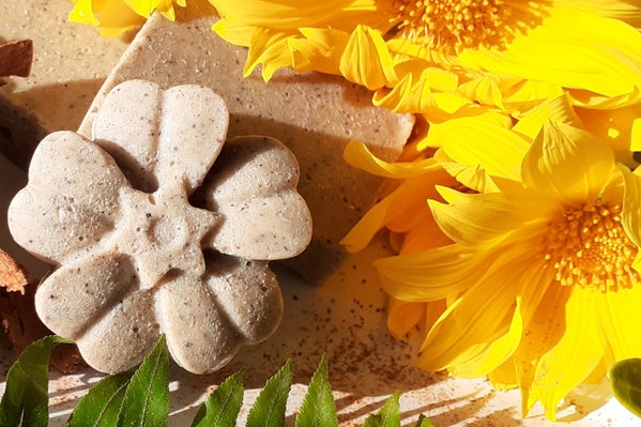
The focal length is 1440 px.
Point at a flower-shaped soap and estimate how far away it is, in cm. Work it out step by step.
Position in the image: (159, 230)
Endpoints: (12, 234), (309, 222)
Size in the image = sqrt((309 - 12)**2 + (234 - 222)**2) = 297 px
True size ~ 6.6 cm
Distance from the camera = focal length * true size / size in the image = 1440 * 6.6 / 297 = 32.0 cm
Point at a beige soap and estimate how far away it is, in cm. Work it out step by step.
Position in the image: (275, 117)
Endpoints: (143, 27), (375, 194)
Size in the image = sqrt((375 - 143)**2 + (194 - 27)**2) = 286 px
True size ~ 6.9 cm
Distance from the camera = focal length * true size / size in the image = 1440 * 6.9 / 286 = 34.7 cm
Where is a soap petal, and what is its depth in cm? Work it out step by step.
Position in the image: (162, 133)
Endpoints: (93, 124), (224, 139)
Size in the image = sqrt((224 - 93)**2 + (139 - 124)**2) = 132 px
True size ~ 2.9 cm
Distance from the camera = focal length * true size / size in the image = 1440 * 2.9 / 132 = 31.6 cm
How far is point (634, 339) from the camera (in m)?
0.325
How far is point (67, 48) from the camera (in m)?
0.364
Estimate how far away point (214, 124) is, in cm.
32.0
